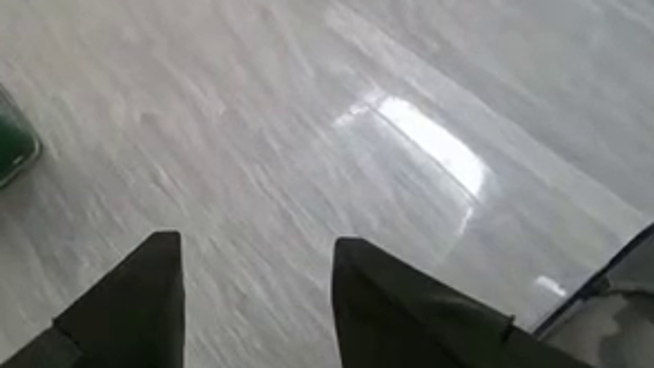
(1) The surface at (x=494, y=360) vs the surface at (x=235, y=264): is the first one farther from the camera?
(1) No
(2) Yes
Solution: 1
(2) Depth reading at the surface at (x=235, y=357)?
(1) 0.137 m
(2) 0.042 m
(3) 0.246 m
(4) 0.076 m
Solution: 3
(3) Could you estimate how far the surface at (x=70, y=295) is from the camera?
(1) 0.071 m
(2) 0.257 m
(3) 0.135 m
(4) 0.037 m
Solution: 2
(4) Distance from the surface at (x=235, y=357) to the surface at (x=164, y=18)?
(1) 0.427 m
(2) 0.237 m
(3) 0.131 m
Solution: 3
